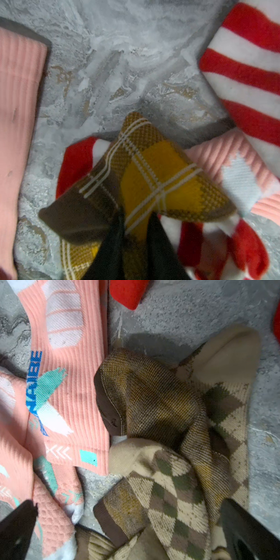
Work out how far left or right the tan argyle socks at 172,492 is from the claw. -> Laterally, the tan argyle socks at 172,492 lies away from the gripper tips by 0.030 m right.
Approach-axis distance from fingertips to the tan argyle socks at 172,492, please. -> To be level with the tan argyle socks at 172,492, the gripper must still advance 0.039 m.
